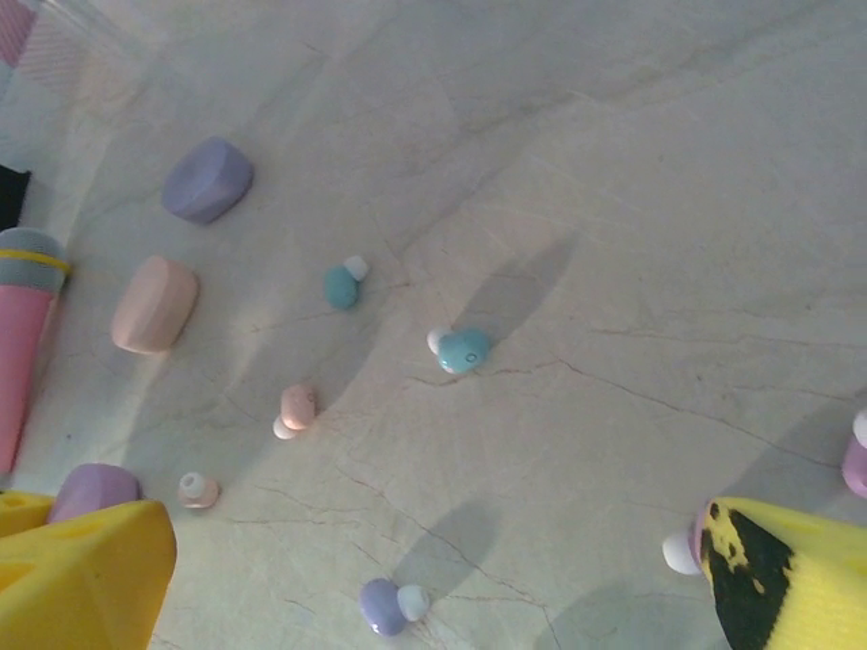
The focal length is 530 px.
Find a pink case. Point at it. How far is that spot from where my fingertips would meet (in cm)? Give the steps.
Where the fingertips would meet: pixel (435, 527), depth ≈ 9.3 cm
Pink case: pixel (155, 308), depth ≈ 30.5 cm
Forward = object depth − fingertip depth = 30.5 − 9.3 = 21.2 cm
Right of the fingertips ≈ -15.8 cm
Down from the fingertips ≈ -4.6 cm
Total distance = √(forward² + right² + down²) = √(21.2² + (-15.8)² + (-4.6)²) = 26.8 cm
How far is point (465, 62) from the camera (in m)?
0.274
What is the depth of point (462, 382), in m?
0.222
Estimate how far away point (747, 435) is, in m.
0.167
